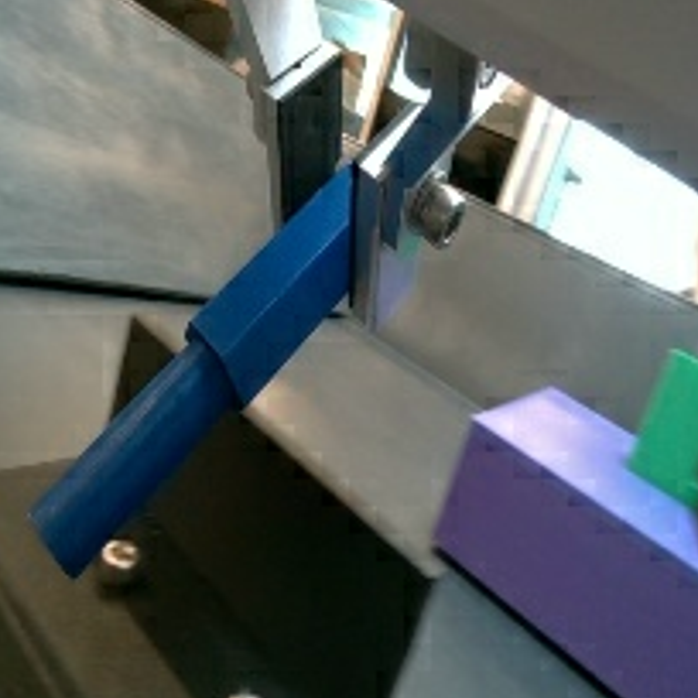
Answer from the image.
the camera and the surface at (326,597) less than 340 millimetres apart?
A: Yes
B: No

A

Can you measure the surface at (484,566) to the surface at (497,237)?
A: 727 millimetres
B: 362 millimetres

B

What is the range offset of the surface at (497,237) behind the surface at (340,662)?
A: 421 millimetres
B: 260 millimetres

A

